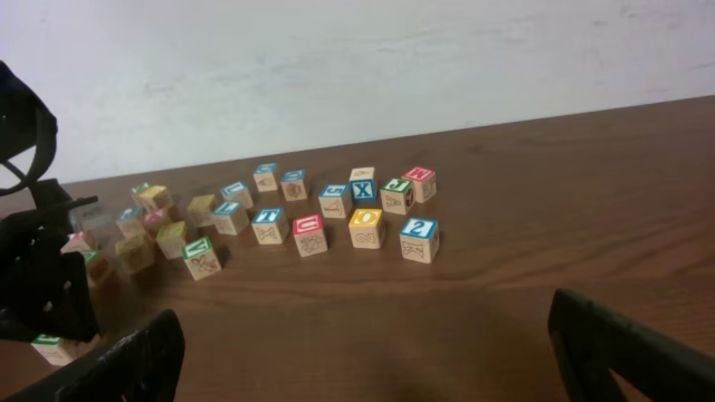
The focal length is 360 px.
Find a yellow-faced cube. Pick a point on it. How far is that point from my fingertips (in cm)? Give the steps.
Where the fingertips would meet: at (353, 332), depth ~ 9.5 cm
Yellow-faced cube: at (202, 206), depth ~ 46.6 cm
Ahead = object depth - fingertip depth = 46.6 - 9.5 = 37.1 cm
Right of the fingertips ~ -19.4 cm
Down from the fingertips ~ -2.6 cm
Straight-line distance = sqrt(ahead**2 + right**2 + down**2) = sqrt(37.1**2 + (-19.4)**2 + (-2.6)**2) = 41.9 cm
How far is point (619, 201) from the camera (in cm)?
37.4
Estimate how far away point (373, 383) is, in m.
0.256
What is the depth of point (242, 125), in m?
0.626
